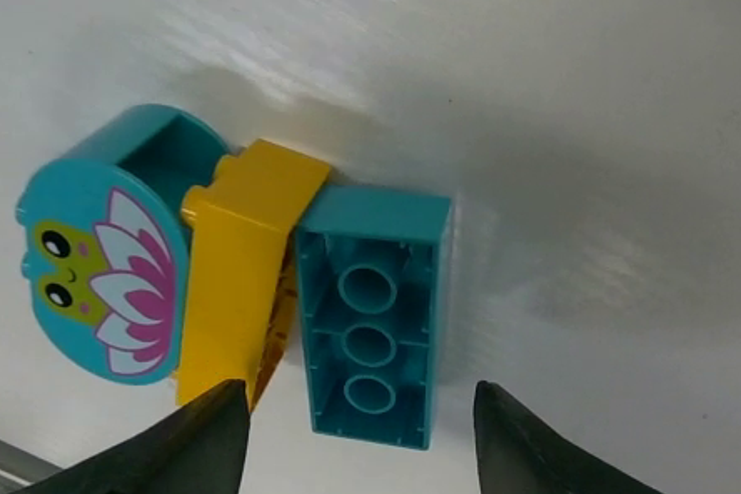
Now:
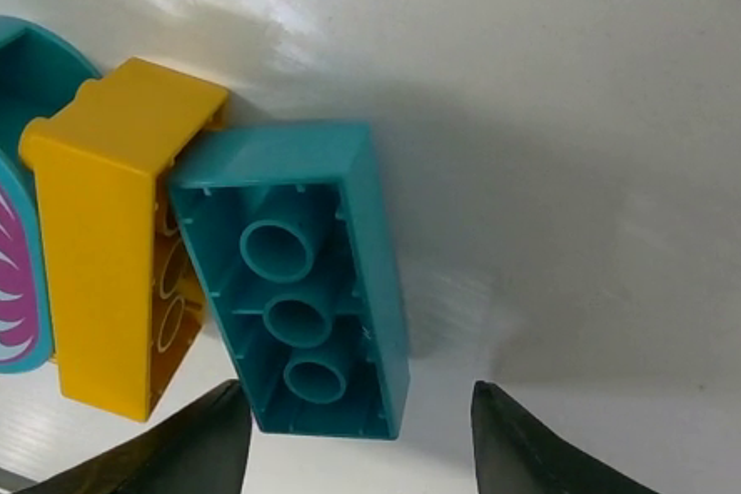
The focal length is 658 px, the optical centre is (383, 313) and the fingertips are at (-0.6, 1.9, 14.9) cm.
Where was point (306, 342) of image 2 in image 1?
[372, 362]
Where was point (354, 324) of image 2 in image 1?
[416, 353]
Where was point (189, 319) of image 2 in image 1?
[276, 347]
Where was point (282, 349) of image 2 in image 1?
[347, 364]
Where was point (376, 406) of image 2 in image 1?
[417, 420]
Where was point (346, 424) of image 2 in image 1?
[387, 433]
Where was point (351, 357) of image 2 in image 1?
[405, 379]
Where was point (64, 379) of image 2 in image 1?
[180, 391]
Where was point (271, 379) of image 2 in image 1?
[328, 387]
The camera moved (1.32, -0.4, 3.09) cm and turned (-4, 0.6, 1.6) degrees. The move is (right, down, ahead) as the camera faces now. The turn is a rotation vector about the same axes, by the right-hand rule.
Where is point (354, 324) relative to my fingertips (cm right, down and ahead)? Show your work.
In image 1: (416, 353)
Lens distortion: small
With the camera's turn undone = (416, 353) rotated by (4, -0.6, -1.6) degrees = (410, 306)
Disparity in x = 410 - 354 = 56 px
Pixels from centre = 410 - 383 = 27 px
Depth = (focal length · move right - pixels from centre · move ahead) / disparity = (658 · 1.32 - 27 · 3.09) / 56 = (868.56 - 83.43) / 56 = 785.13 / 56 = 14.0 cm
Right of the camera = (x - centre x) · depth / focal length = (354 - 383) · 14.0 / 658 = -0.6 cm
Down from the camera = (y - centre y) · depth / focal length = (324 - 313) · 14.0 / 658 = 0.2 cm
Offset = (right, down, depth) - fingertips = (-0.6, 0.2, 14.0) - (-0.6, 1.9, 14.9) = (0.0, -1.7, -0.9) cm
Between the fingers? maybe
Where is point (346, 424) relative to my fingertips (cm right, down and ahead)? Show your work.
In image 1: (387, 433)
Lens distortion: small
With the camera's turn undone = (387, 433) rotated by (4, -0.6, -1.6) degrees = (383, 386)
Disparity in y = 386 - 424 = -38 px
Pixels from centre = 386 - 313 = 73 px
Depth = (focal length · move down - pixels from centre · move ahead) / disparity = (658 · (-0.4) - 73 · 3.09) / (-38) = (-263.2 - 225.57) / (-38) = -488.77 / (-38) = 12.9 cm
Right of the camera = (x - centre x) · depth / focal length = (346 - 383) · 12.9 / 658 = -0.7 cm
Down from the camera = (y - centre y) · depth / focal length = (424 - 313) · 12.9 / 658 = 2.2 cm
Offset = (right, down, depth) - fingertips = (-0.7, 2.2, 12.9) - (-0.6, 1.9, 14.9) = (-0.1, 0.3, -2.0) cm
Between the fingers? maybe
